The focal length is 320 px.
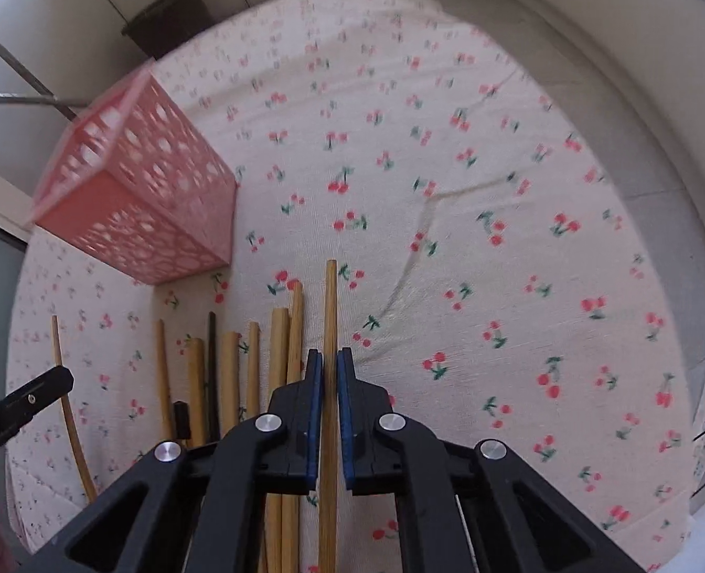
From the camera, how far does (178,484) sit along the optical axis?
0.052m

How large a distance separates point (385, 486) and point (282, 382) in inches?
3.59

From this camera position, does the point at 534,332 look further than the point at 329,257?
No

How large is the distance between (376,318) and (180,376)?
0.117 metres

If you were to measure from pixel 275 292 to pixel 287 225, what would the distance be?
39 mm

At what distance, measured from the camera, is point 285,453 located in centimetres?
6.8

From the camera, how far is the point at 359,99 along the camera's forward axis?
196mm

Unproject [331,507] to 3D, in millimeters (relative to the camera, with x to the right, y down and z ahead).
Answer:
(-7, 92, 111)

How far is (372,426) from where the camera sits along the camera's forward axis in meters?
0.078

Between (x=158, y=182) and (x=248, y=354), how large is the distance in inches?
3.68

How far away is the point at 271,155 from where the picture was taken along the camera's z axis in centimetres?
19.7

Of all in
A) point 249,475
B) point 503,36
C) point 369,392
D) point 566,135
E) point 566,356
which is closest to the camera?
point 249,475

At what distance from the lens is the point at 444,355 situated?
5.36 inches

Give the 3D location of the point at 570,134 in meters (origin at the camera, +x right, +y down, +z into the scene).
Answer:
(0.141, -0.095, 0.155)

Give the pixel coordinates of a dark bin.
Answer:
[167,21]

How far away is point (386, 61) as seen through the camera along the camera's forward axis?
0.206m

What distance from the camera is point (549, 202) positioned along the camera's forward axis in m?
0.145

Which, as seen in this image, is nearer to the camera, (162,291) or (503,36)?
(162,291)
